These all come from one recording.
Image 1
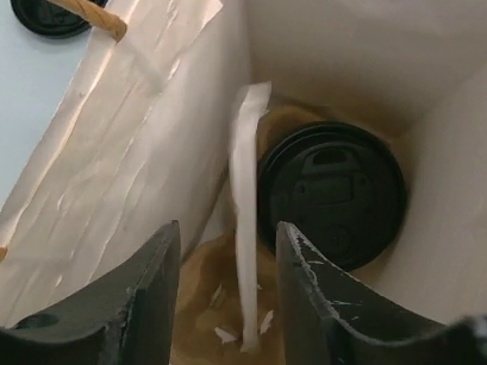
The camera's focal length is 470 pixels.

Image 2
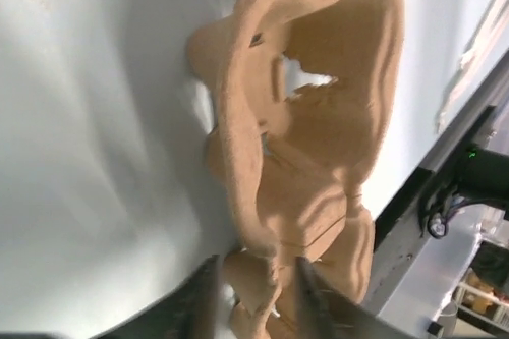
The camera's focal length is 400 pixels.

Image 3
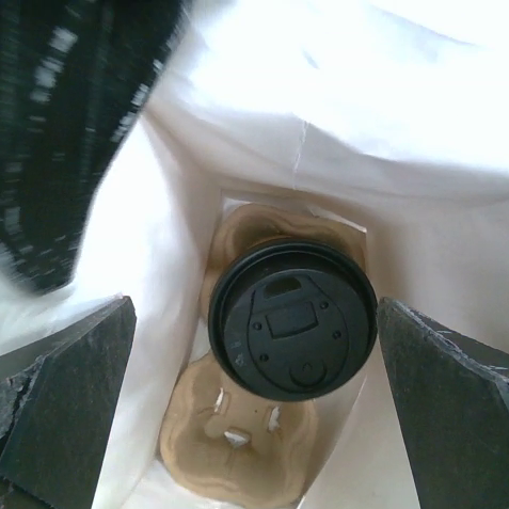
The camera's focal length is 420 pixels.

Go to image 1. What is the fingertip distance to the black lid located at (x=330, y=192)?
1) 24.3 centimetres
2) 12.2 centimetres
2
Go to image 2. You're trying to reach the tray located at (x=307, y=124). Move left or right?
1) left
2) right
2
